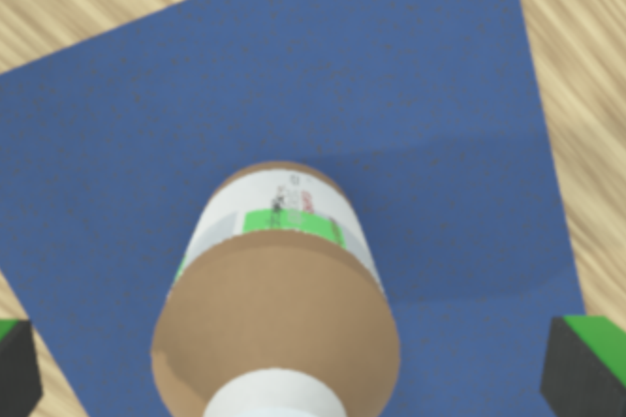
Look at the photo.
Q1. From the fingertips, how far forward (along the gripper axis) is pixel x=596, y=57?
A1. Approx. 11.6 centimeters.

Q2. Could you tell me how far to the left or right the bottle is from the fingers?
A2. 0.4 centimeters left.

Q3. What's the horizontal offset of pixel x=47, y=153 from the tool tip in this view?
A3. 8.9 centimeters left.

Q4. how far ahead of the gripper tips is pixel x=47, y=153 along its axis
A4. Approx. 11.2 centimeters.

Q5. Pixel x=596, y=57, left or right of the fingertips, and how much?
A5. 10.9 centimeters right.

